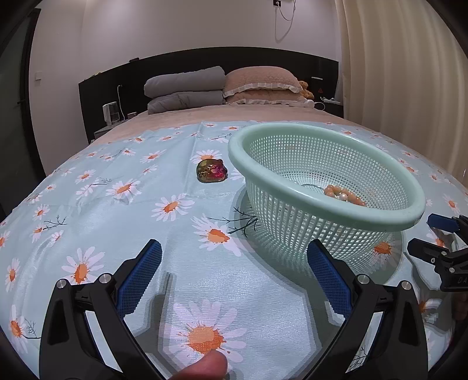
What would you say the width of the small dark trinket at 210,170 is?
4.4 cm

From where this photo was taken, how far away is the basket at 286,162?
24.9 cm

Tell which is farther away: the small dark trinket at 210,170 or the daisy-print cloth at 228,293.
The small dark trinket

